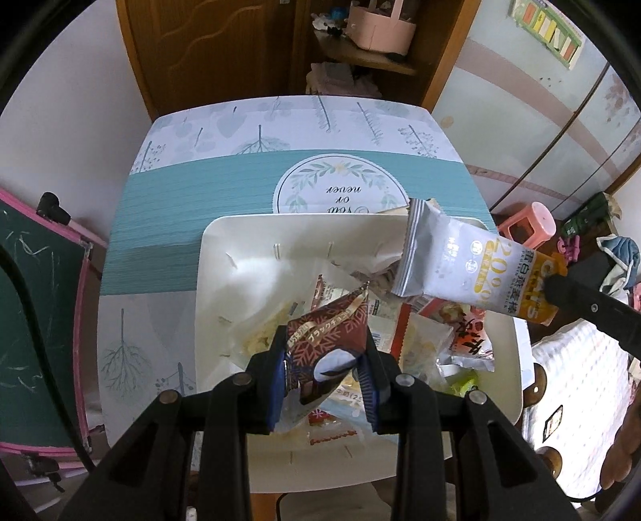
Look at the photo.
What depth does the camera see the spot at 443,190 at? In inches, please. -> 14.7 in
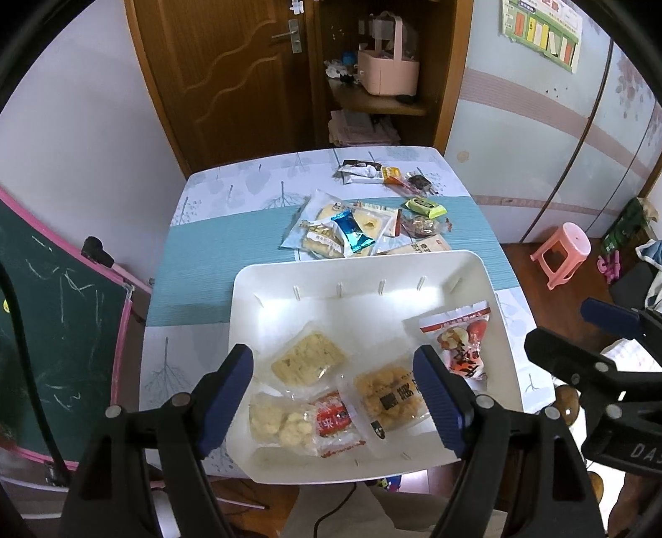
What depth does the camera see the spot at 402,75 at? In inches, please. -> 25.7 in
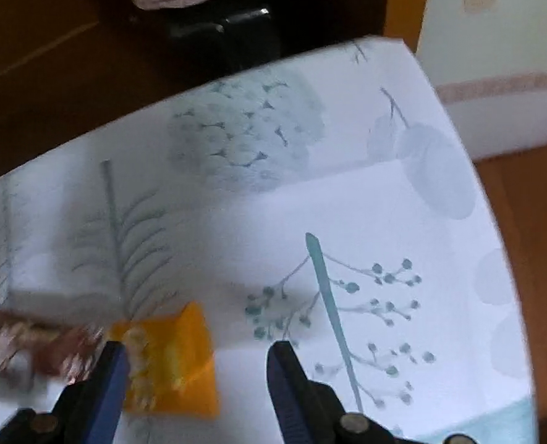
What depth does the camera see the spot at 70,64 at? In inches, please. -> 39.7 in
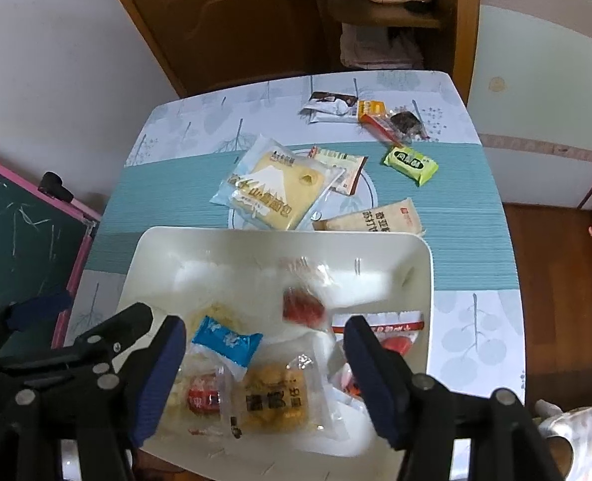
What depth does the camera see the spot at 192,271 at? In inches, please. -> 15.3 in
